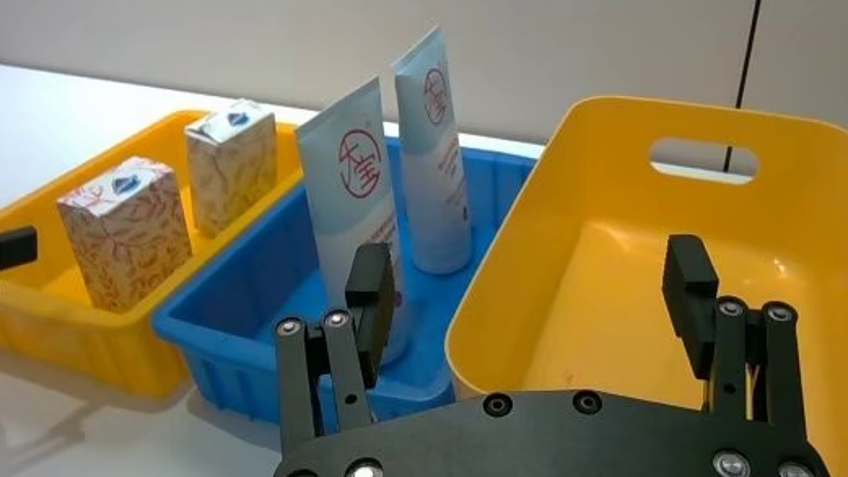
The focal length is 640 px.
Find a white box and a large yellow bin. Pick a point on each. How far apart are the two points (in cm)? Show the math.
White box: pixel (231, 145), depth ≈ 47.3 cm
Large yellow bin: pixel (39, 316), depth ≈ 36.1 cm
Offset across the image ≈ 12.2 cm
Depth offset = 47.3 - 36.1 = 11.2 cm
Distance = √(offset across the image² + depth offset²) = √(12.2² + 11.2²) = 16.6 cm
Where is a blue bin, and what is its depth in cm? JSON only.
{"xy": [235, 310], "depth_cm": 40.6}
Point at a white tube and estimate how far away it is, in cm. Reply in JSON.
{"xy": [433, 175], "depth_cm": 43.6}
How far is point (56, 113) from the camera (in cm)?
73.6
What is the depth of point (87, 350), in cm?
38.4
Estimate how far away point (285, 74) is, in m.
0.74
